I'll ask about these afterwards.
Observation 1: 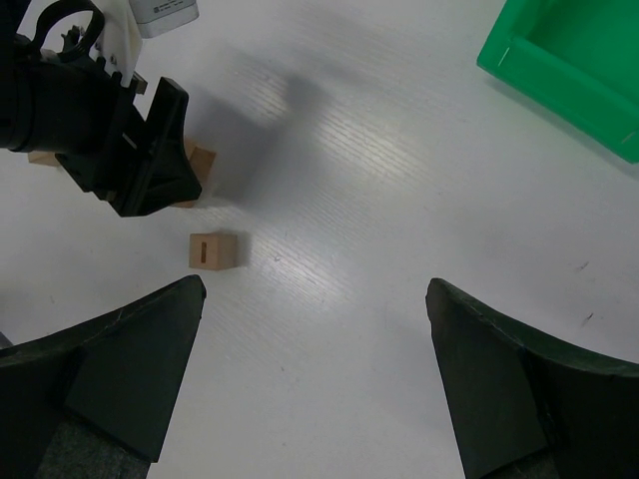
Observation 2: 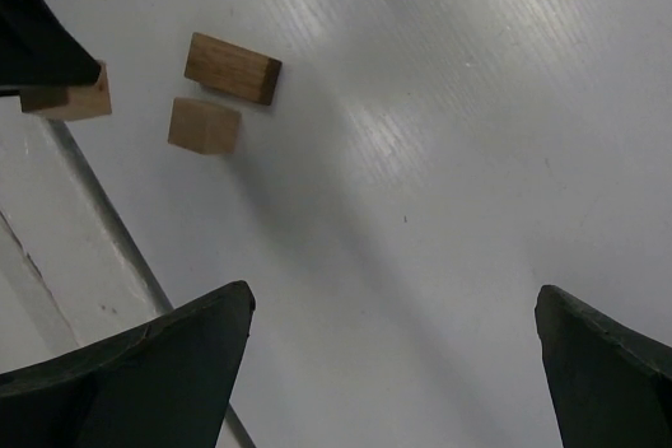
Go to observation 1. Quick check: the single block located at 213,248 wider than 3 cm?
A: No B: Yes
B: Yes
